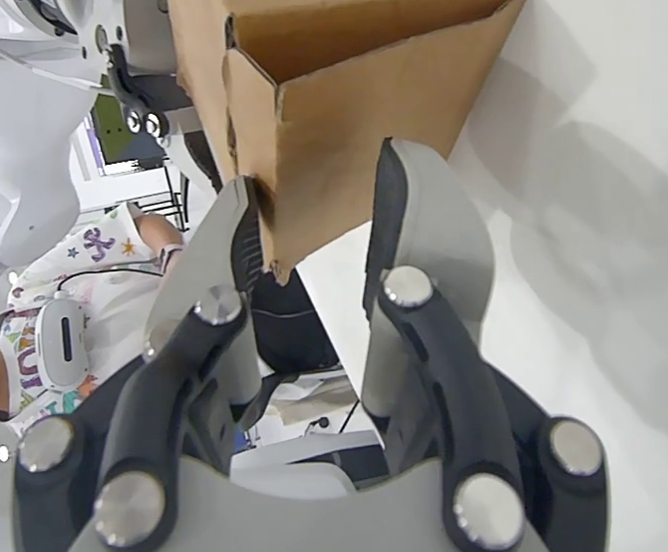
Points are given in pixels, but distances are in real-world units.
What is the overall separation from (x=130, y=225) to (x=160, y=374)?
0.934 meters

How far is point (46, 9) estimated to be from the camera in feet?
0.681

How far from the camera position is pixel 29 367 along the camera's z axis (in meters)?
0.840

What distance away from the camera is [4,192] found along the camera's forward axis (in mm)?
432

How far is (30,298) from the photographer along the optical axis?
0.868 m

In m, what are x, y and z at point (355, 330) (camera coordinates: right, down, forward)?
(0.014, 0.037, 0.359)

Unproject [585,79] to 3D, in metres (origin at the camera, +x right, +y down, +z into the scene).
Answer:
(0.061, -0.047, 0.106)

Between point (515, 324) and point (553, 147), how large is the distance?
70 millimetres

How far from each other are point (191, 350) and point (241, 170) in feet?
0.228

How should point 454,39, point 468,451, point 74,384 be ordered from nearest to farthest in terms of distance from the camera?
point 468,451, point 454,39, point 74,384

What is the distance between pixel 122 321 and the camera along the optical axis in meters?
0.875

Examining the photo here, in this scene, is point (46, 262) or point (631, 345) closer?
point (631, 345)

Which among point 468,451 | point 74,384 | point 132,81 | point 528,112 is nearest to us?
point 468,451

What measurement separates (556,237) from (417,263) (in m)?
0.069

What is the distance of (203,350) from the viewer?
0.081 meters

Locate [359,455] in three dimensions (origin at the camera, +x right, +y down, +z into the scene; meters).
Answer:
(0.028, 0.206, 0.605)

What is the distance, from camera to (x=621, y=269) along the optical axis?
0.389 ft

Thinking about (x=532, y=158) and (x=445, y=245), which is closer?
(x=445, y=245)

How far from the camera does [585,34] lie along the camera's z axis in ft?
0.331

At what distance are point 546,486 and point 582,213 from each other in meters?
0.079

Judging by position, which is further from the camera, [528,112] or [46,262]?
[46,262]

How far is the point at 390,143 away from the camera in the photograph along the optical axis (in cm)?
11.0

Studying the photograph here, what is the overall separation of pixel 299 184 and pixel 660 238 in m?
0.087
